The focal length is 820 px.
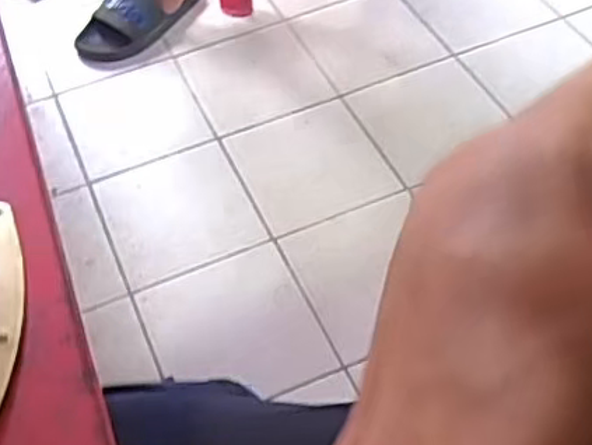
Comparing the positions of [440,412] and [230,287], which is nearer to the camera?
[440,412]

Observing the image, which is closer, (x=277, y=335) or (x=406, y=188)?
(x=277, y=335)

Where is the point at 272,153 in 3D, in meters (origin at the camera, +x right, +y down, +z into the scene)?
(-0.035, -0.103, 1.203)

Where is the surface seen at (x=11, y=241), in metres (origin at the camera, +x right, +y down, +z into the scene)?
(-0.178, 0.012, 0.505)

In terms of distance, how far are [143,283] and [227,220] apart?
0.14 m

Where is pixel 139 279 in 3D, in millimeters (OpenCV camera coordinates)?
(-206, 74, 1076)

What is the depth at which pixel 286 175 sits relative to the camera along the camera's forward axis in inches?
46.09

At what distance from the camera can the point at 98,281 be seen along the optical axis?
3.513 feet

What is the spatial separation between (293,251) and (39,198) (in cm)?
59.5

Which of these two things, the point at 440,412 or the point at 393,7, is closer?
the point at 440,412

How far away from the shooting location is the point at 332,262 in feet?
3.58

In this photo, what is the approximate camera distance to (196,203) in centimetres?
115.1

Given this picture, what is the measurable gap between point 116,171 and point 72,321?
2.425 ft

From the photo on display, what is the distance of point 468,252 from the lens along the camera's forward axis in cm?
20.7

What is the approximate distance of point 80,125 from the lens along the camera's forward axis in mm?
1236

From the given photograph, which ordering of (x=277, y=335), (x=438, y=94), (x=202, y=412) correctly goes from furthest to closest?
(x=438, y=94) → (x=277, y=335) → (x=202, y=412)

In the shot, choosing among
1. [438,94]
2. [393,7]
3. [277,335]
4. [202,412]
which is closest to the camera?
[202,412]

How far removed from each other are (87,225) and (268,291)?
273 millimetres

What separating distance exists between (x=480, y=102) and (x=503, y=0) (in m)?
0.28

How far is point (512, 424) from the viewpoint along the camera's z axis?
0.19 meters

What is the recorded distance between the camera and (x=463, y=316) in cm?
20.1

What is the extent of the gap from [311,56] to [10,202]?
2.895 feet

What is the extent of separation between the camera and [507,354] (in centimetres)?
19.4
